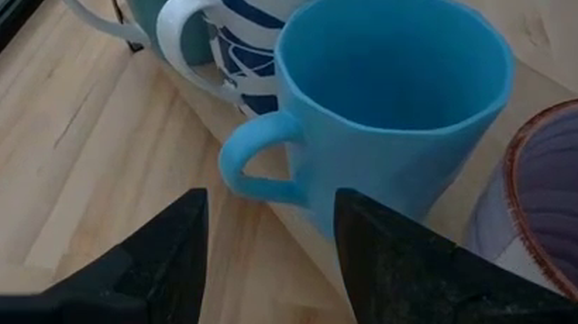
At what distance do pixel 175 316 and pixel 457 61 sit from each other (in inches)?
6.56

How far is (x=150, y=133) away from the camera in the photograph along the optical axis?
332 millimetres

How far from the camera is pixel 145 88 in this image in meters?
0.361

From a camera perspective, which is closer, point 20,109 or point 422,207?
point 422,207

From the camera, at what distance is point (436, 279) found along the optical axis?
68 millimetres

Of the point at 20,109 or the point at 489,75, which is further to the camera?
the point at 20,109

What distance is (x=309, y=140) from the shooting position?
17.2 cm

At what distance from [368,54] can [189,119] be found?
0.167 m

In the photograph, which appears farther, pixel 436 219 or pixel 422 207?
pixel 436 219

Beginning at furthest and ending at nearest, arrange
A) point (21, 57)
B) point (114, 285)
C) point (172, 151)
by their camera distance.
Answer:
1. point (21, 57)
2. point (172, 151)
3. point (114, 285)

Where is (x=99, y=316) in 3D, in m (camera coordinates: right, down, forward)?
(-0.018, 0.014, 0.042)

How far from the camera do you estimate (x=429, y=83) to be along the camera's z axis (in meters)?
0.213

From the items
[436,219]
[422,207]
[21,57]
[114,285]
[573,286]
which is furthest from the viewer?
[21,57]

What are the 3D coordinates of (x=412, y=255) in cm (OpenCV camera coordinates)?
(1.9, 1.5, 7.5)

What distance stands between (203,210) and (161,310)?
35 millimetres

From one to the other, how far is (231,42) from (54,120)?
19.7cm

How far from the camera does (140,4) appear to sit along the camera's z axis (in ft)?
0.886

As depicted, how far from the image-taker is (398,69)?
221 mm

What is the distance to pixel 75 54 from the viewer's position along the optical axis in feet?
1.266

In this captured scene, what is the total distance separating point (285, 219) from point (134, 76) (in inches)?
7.95

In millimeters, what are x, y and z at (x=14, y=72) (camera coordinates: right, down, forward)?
(-241, -78, 371)

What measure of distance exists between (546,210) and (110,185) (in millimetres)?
249

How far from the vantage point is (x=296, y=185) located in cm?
20.9
